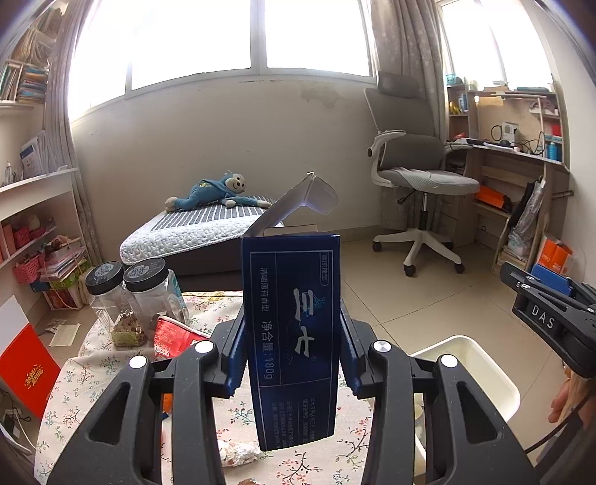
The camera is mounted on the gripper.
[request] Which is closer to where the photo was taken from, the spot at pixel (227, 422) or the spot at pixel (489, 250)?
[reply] the spot at pixel (227, 422)
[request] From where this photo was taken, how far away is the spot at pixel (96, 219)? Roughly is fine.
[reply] 1.02 metres
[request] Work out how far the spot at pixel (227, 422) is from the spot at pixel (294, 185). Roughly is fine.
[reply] 1.19 metres
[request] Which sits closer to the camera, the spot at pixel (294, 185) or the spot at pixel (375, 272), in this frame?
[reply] the spot at pixel (375, 272)
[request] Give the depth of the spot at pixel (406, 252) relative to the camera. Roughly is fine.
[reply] 1.26 metres
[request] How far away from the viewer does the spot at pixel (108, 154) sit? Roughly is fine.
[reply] 0.91 metres
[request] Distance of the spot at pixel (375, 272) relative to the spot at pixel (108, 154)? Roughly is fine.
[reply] 1.61 metres
